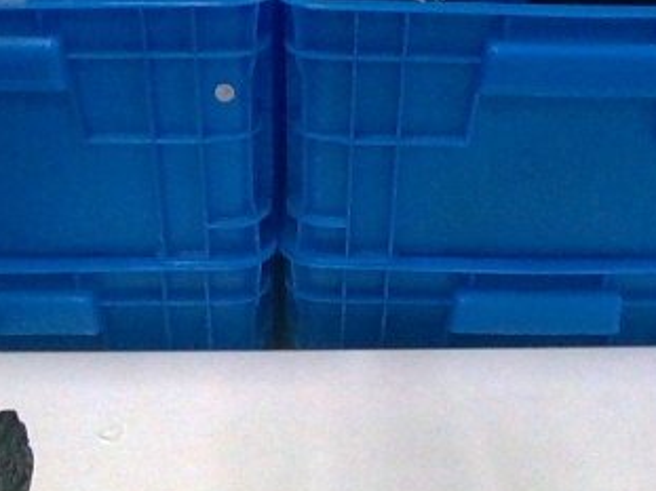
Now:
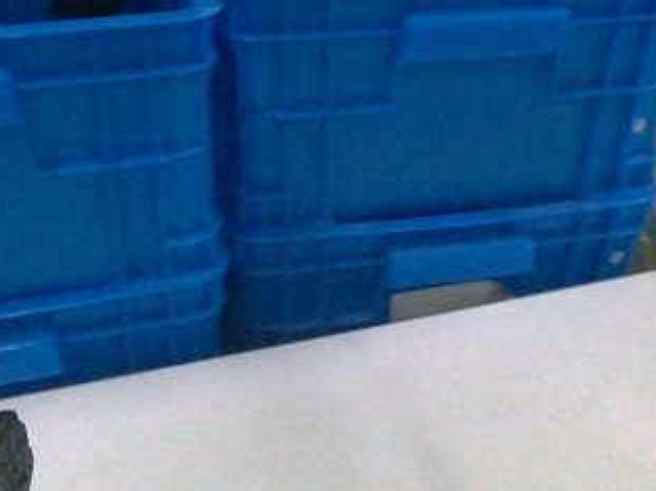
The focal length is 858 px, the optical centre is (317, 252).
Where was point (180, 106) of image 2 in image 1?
out of view
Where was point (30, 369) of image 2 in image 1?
[591, 325]
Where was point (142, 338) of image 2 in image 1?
out of view
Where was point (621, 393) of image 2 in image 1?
out of view
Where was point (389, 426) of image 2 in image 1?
out of view
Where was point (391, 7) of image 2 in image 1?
out of view
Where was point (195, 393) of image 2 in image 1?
out of view
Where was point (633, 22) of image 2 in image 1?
out of view
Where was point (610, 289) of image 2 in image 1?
out of view
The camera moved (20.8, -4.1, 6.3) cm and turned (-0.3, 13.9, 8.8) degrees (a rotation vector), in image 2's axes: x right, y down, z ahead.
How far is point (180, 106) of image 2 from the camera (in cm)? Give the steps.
Same point in image 1: out of view, so can't triangulate
Estimated depth ≈ 45.8 cm
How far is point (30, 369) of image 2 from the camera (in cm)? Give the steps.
Same point in image 1: (591, 325)
Lens distortion: small
Without the rotation = (591, 325) rotated by (0.3, -13.9, -8.8) degrees = (382, 292)
Parallax in x = 382 − 30 = 352 px
Pixels from centre = 382 − 317 = 65 px
Depth = (focal length × move right − pixels from centre × move ahead) ÷ parallax = (858 × 20.8 − 65 × 6.3) ÷ 352 = (17846.4 − 409.5) ÷ 352 = 17436.9 ÷ 352 = 49.5 cm
